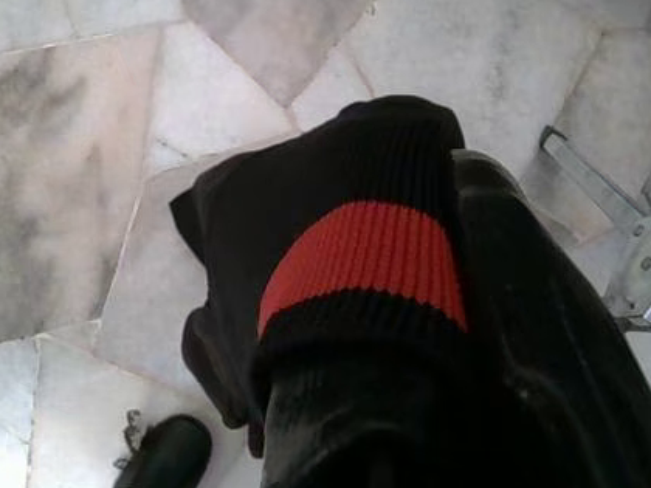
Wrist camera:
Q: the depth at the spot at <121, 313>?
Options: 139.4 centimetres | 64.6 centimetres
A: 64.6 centimetres
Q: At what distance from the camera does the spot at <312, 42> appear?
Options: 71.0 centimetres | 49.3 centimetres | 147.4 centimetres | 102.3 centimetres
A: 71.0 centimetres
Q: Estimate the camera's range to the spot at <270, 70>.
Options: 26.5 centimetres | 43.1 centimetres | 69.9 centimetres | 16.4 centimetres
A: 69.9 centimetres
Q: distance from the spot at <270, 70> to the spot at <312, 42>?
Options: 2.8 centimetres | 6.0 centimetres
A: 6.0 centimetres
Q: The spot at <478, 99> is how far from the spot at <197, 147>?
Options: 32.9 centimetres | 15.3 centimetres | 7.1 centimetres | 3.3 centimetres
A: 32.9 centimetres
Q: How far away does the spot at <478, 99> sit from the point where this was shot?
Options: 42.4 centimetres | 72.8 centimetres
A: 72.8 centimetres
